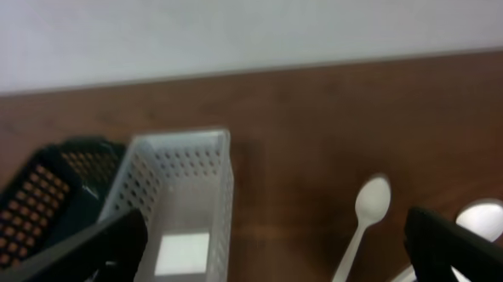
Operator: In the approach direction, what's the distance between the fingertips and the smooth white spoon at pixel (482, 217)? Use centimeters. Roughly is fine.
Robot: Still 17 cm.
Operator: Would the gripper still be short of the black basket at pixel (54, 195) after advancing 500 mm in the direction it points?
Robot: No
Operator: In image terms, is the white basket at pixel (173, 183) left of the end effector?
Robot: Yes
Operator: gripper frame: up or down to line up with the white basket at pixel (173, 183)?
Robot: Shift down.
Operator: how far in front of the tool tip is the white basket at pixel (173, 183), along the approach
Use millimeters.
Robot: Around 248 mm forward.
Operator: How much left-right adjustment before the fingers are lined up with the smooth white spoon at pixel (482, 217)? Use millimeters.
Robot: Around 241 mm right.
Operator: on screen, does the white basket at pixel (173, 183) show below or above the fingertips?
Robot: The white basket at pixel (173, 183) appears above the fingertips in the camera image.
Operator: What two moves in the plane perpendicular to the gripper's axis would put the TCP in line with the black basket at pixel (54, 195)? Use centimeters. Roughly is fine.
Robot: Shift 28 cm left and 16 cm down.
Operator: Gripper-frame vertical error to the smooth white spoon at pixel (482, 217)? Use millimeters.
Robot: It's 151 mm down.
